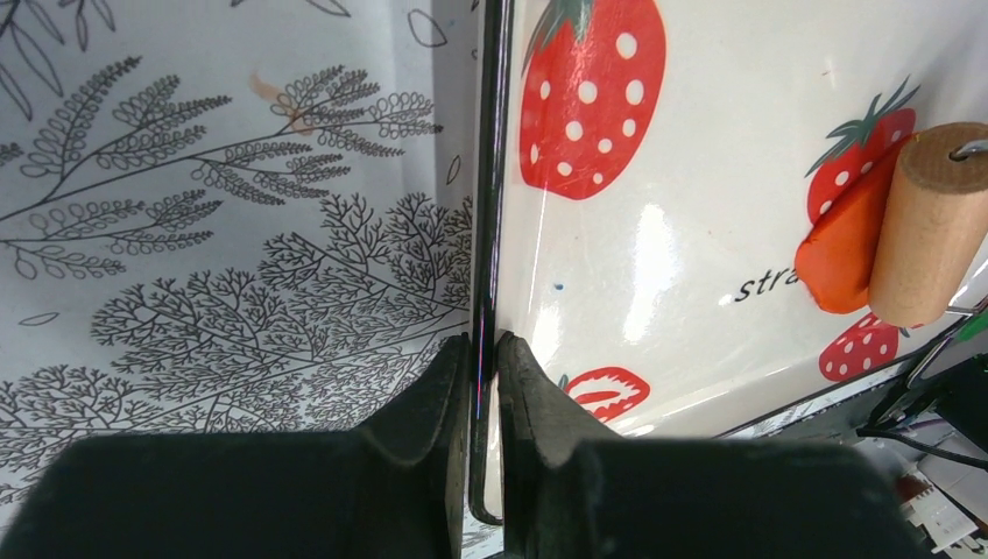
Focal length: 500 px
If the gripper's lateral error is its position minus the wooden roller's, with leftward positive in the camera view, is that error positive or negative?
=> positive
Which side of the gripper, left or right, faces away from the wooden roller in the camera image?
=> left
If you covered the right half of this photo with your hand, would most of the white strawberry-print tray at (667, 200) still be visible?
=> no
